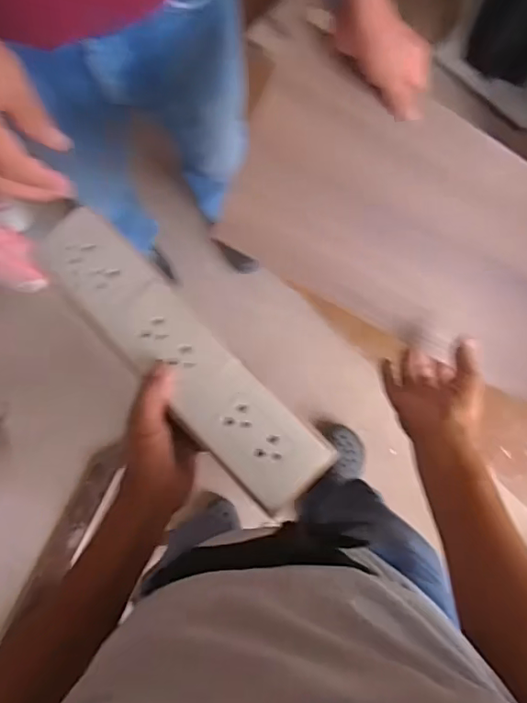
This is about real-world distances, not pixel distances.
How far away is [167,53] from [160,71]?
0.028m

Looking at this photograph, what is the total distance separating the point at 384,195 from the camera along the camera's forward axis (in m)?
0.633

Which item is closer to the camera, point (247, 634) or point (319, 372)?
point (247, 634)

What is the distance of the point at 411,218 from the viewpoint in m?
0.647

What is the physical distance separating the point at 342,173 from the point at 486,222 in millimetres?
199

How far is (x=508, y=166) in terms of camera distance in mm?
649

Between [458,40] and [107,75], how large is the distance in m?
1.013

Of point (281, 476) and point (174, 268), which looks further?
point (174, 268)

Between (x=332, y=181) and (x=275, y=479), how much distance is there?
0.345m

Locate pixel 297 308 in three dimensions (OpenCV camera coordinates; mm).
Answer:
(93, -115, 1436)

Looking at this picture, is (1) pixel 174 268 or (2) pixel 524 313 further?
(1) pixel 174 268

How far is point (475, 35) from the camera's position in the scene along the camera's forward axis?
1.254m

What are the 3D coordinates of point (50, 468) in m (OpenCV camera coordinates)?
(-0.567, 0.312, 1.424)

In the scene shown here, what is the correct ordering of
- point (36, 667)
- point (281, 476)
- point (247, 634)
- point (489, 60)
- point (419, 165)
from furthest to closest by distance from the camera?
point (489, 60) > point (419, 165) > point (281, 476) > point (36, 667) > point (247, 634)

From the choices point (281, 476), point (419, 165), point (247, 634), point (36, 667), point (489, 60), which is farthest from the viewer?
point (489, 60)

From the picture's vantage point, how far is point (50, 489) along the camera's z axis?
1.425 m

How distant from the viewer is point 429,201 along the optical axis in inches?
25.65

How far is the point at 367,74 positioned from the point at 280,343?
0.943m

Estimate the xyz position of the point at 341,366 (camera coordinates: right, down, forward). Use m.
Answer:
(0.210, 0.041, 1.442)

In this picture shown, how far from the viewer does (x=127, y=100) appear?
2.289 ft

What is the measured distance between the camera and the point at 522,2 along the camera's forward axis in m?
1.157

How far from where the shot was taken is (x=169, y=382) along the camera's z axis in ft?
1.571

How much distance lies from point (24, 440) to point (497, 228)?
1.209 m
